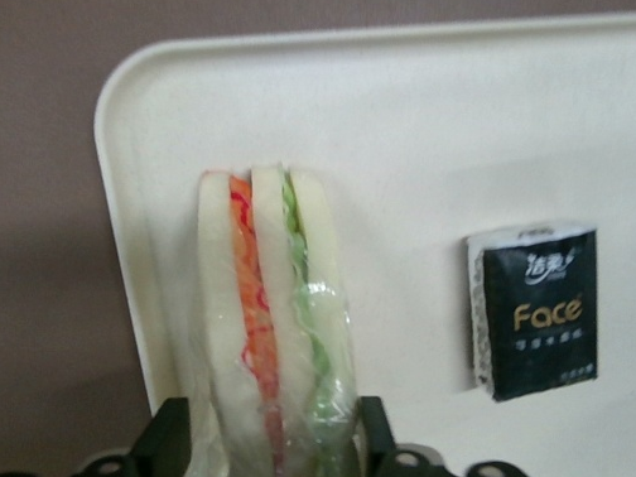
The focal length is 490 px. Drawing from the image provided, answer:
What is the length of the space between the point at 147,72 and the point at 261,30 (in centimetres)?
4.9

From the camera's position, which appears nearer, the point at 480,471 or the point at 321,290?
the point at 480,471

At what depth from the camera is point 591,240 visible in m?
0.21

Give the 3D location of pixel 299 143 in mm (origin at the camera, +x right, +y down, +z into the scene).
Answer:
(-8, -40, 210)

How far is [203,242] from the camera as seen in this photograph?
0.16 metres

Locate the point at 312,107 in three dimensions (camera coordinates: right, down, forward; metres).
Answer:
(-0.002, -0.055, 0.208)

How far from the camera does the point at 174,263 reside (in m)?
0.21

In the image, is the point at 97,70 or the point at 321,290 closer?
the point at 321,290

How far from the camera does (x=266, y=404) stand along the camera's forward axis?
0.467 ft

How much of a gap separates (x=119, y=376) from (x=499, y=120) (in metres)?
0.20

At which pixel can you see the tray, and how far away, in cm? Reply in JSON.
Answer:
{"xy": [441, 120], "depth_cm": 21.6}

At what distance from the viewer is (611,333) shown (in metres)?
0.25

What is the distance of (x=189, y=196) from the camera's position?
208 mm

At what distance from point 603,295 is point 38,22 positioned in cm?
27.9

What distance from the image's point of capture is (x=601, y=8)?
0.717 feet

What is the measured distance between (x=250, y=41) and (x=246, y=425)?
14.5 centimetres

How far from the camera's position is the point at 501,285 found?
20.5cm

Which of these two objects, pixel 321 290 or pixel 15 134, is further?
pixel 15 134
